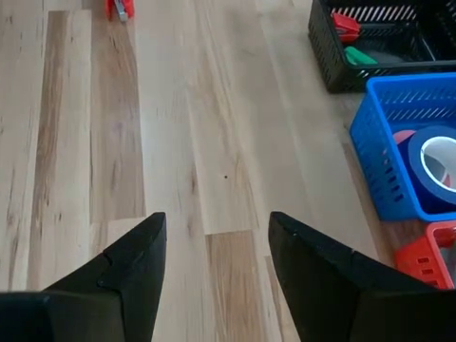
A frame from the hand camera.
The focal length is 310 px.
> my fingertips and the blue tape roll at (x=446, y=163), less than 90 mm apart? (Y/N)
N
